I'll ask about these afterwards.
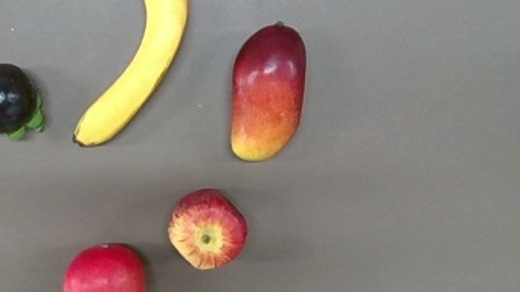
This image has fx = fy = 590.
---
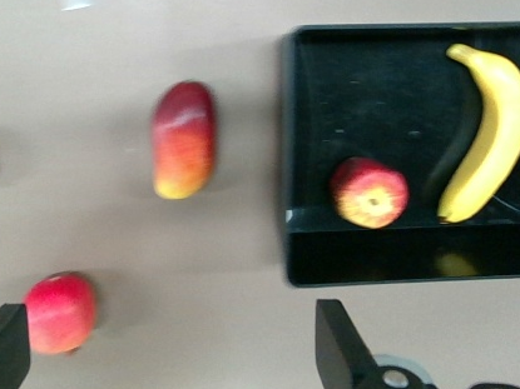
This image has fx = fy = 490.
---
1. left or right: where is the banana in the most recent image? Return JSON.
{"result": "right"}
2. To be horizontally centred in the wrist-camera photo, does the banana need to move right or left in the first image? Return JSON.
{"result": "right"}
